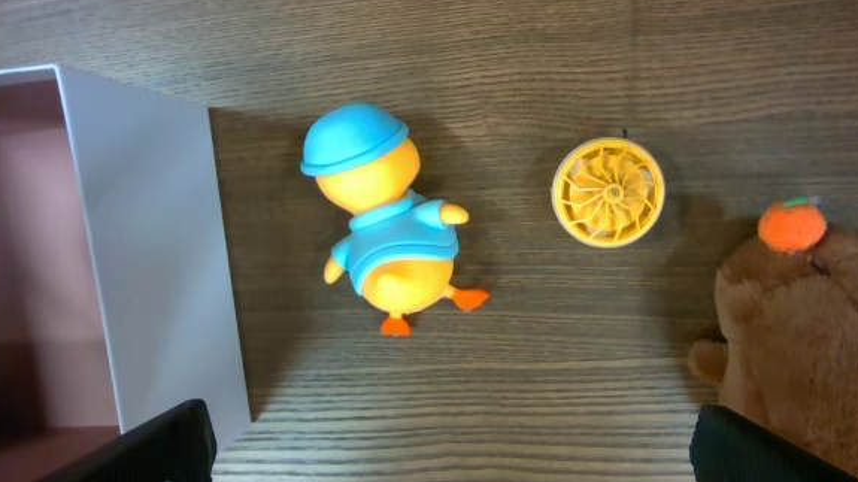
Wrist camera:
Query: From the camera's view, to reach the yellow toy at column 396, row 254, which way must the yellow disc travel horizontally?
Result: Left
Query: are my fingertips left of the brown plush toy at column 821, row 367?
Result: Yes
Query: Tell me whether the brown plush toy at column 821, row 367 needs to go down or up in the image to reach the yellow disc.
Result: Up
